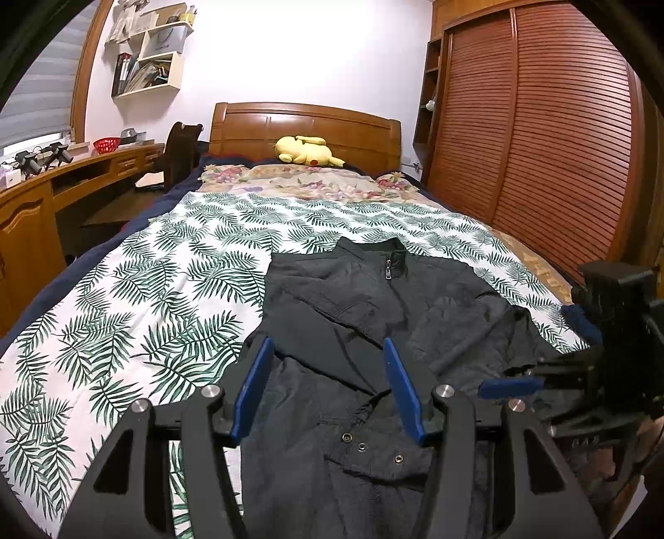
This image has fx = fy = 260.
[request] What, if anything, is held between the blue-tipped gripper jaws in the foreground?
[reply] Nothing that can be clearly seen
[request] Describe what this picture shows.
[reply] A bedroom seen from a gripper camera, with a dark jacket spread on a bed with leaf-print bedding, a desk on the left and a slatted wooden wardrobe on the right.
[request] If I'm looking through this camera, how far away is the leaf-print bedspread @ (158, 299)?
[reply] 36.3 centimetres
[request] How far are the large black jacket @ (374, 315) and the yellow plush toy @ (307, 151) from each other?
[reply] 144.5 centimetres
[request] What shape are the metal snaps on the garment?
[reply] The metal snaps are round.
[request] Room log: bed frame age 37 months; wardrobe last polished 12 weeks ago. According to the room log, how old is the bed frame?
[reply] 37 months
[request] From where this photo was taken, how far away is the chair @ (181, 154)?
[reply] 106.0 centimetres
